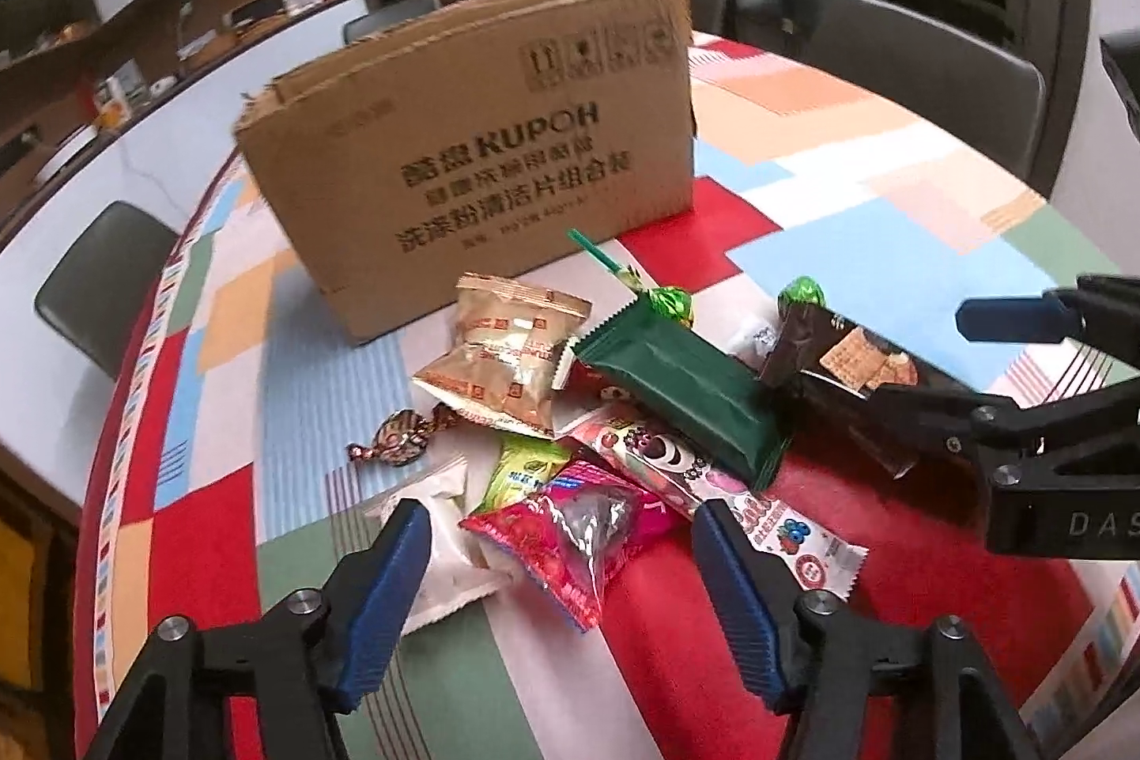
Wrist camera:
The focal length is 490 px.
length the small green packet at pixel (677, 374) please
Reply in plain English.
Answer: Maybe 0.090 meters.
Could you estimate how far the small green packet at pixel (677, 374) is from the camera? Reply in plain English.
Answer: The small green packet at pixel (677, 374) sits about 0.188 meters away.
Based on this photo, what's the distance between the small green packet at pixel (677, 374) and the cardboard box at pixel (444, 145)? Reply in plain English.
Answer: Straight line: 0.150 meters.
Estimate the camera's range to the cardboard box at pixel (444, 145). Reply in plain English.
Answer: 0.208 meters or so.
